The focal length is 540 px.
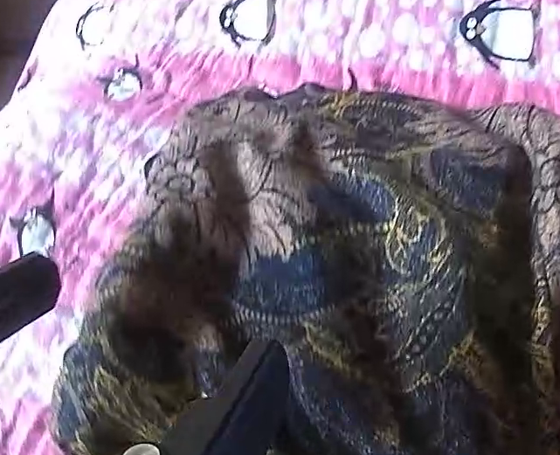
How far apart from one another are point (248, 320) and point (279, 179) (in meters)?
0.065

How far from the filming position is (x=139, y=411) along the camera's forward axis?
0.198 meters

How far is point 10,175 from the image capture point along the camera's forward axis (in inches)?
14.78

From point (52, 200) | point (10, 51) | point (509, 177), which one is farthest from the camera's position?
point (10, 51)

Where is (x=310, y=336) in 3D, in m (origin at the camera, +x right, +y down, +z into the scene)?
(0.011, 0.042, 0.207)

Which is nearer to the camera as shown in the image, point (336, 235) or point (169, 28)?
point (336, 235)

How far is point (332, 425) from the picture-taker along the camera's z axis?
0.625 ft

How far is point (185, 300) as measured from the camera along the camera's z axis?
0.758 feet

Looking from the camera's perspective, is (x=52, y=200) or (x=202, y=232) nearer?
(x=202, y=232)

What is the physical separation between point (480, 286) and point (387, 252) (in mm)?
41

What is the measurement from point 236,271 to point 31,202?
0.205 m

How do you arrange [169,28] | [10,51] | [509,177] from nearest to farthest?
[509,177] < [169,28] < [10,51]

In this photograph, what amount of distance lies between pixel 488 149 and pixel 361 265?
9.0 centimetres

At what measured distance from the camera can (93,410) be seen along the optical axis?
0.198 meters

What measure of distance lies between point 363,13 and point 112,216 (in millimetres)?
222

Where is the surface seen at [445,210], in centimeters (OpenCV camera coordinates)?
(6.9, -0.7, 21.9)

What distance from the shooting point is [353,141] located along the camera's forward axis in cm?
25.5

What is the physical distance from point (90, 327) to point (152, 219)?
0.195 feet

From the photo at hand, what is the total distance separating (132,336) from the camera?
0.706 feet

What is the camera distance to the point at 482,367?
0.610ft

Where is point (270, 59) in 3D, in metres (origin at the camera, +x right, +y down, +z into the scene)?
(-0.011, -0.120, 0.380)

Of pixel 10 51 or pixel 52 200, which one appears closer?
pixel 52 200

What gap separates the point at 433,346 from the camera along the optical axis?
0.640 ft
